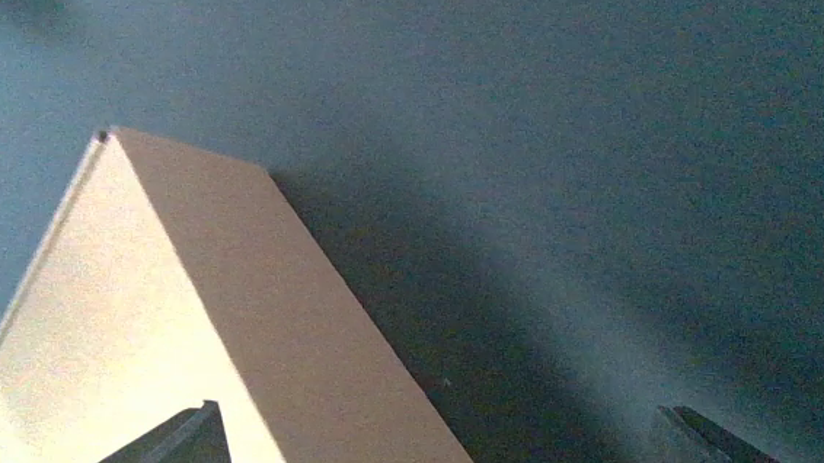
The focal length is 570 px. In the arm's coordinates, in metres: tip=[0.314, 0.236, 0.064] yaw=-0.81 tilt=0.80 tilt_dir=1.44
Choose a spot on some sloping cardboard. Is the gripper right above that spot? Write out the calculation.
Sloping cardboard: at (175, 290)
Going straight down, the gripper lands at: (562, 396)
Error right in the image ≈ -0.075 m
Error up in the image ≈ 0.026 m
Image right, in the arm's axes = (cos(yaw), sin(yaw)) = (cos(-0.81), sin(-0.81)) = (0.689, -0.724)
Image up, in the arm's axes = (-sin(yaw), cos(yaw)) = (0.724, 0.689)
Move = error right × image right + error up × image up = -0.075 × (0.689, -0.724) + 0.026 × (0.724, 0.689) = (-0.033, 0.072) m
New position = tip + move = (0.314, 0.236) + (-0.033, 0.072) = (0.281, 0.308) m
Distance to move = √((-0.033)² + 0.072²) = 0.079 m
Lined up (within 0.02 m)? 0.079 ≥ 0.02, so no
